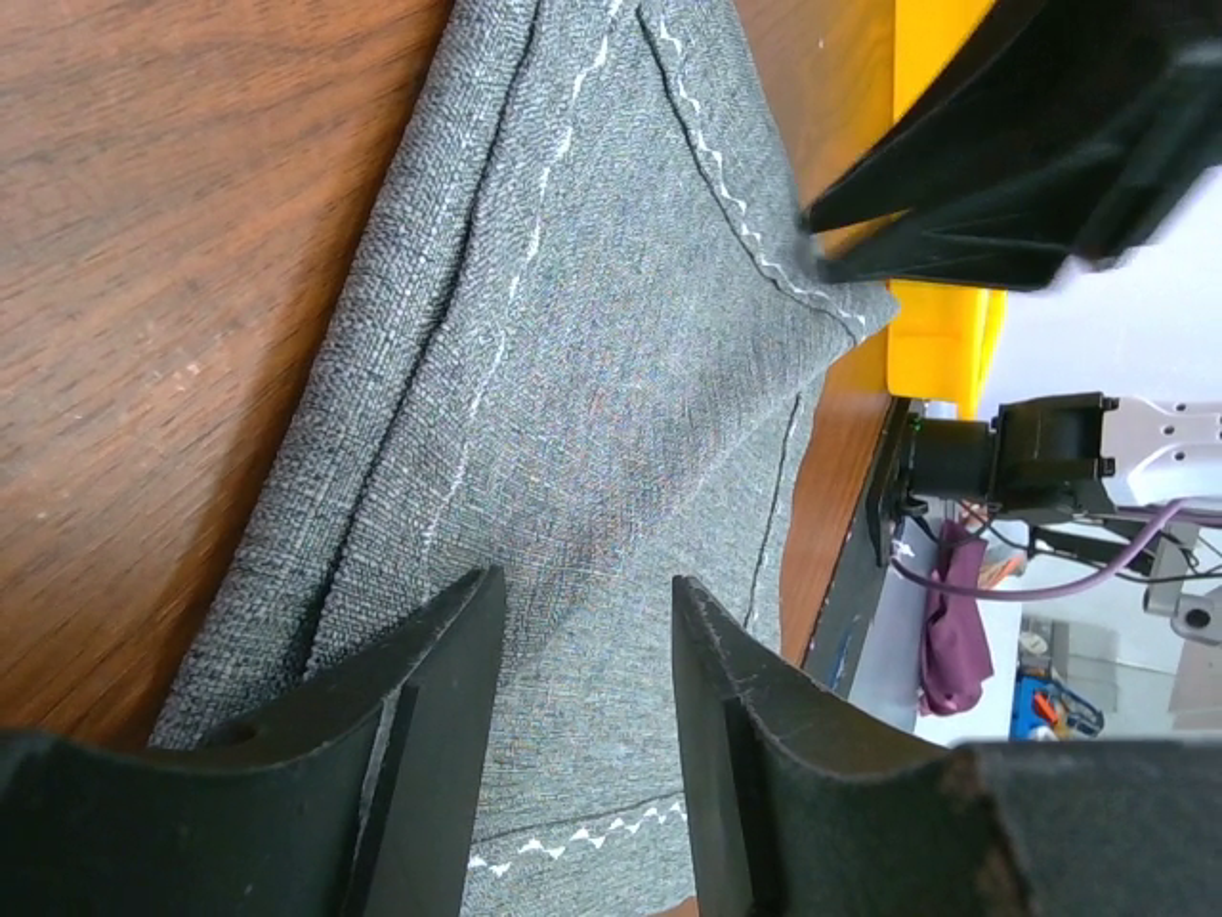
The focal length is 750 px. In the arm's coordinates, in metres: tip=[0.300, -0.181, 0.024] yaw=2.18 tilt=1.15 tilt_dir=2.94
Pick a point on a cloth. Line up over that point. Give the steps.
Cloth: at (583, 339)
Going straight down, the gripper lands at: (515, 573)
Gap right in the picture ≈ 0.024 m
Gap up in the picture ≈ 0.049 m
Picture right, in the arm's axes = (cos(yaw), sin(yaw)) = (cos(2.18), sin(2.18)) = (-0.572, 0.820)
Picture up, in the arm's axes = (-sin(yaw), cos(yaw)) = (-0.820, -0.572)
Move = gap right × picture right + gap up × picture up = 0.024 × (-0.572, 0.820) + 0.049 × (-0.820, -0.572) = (-0.054, -0.008) m
Goal = tip + move = (0.300, -0.181) + (-0.054, -0.008) = (0.246, -0.189) m
Length of the move = √((-0.054)² + (-0.008)²) = 0.055 m
Lined up before the move (within 0.02 m)? 0.055 ≥ 0.02, so no
